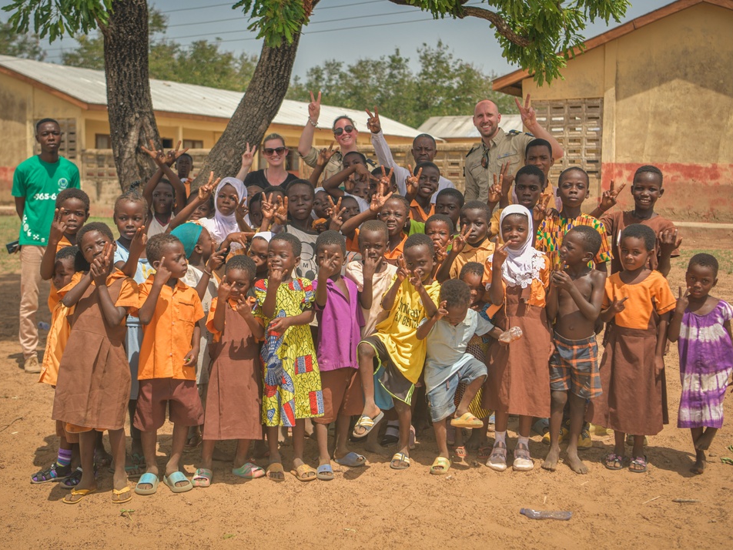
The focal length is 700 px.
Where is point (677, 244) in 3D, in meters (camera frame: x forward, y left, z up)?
(4.46, -1.98, 0.19)

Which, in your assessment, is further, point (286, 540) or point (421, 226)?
point (421, 226)

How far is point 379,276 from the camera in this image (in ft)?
14.3

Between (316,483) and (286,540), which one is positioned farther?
(316,483)

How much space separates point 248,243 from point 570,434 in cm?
247

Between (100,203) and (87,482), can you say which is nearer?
(87,482)

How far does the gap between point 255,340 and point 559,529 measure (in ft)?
6.31

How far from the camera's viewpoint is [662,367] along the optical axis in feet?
13.7

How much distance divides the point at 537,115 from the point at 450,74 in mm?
25171

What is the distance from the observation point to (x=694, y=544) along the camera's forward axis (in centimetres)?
333

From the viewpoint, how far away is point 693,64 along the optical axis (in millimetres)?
12267

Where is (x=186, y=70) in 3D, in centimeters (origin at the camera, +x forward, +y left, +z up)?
(3845, 986, 1121)

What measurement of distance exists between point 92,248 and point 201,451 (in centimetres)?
151

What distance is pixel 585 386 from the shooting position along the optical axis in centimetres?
420

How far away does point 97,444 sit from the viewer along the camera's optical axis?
13.7 ft

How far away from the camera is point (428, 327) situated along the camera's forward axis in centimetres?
410

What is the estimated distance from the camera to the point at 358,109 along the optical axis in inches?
1535

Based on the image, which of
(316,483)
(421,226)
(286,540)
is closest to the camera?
(286,540)

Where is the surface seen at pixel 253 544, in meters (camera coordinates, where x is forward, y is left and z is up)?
(3.36, 0.54, -1.29)

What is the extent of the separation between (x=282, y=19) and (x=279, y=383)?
9.23 ft

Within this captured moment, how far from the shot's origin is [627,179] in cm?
1270

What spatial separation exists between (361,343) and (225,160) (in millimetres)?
3158

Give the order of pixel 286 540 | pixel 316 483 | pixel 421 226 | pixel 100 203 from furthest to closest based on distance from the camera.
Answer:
pixel 100 203 > pixel 421 226 > pixel 316 483 > pixel 286 540
